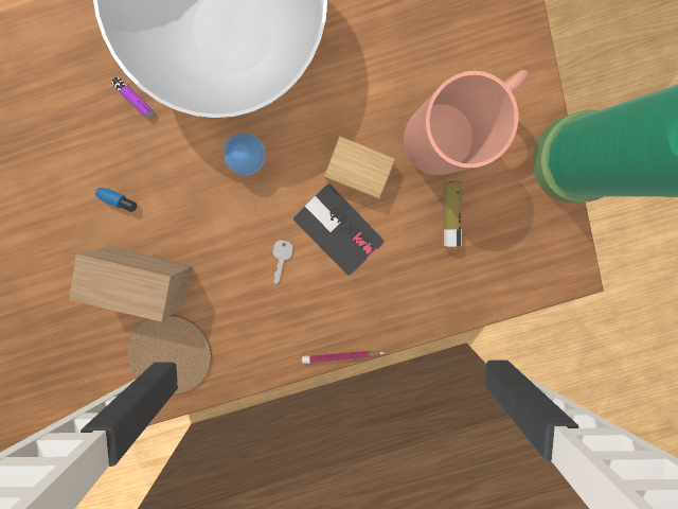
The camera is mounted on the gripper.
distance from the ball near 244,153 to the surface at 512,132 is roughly 0.23 m
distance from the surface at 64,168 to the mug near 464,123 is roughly 0.41 m
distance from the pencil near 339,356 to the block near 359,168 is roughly 0.20 m
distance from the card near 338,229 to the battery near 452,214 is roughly 0.12 m
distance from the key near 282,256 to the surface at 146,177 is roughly 0.16 m
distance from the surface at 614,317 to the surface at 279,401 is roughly 1.07 m
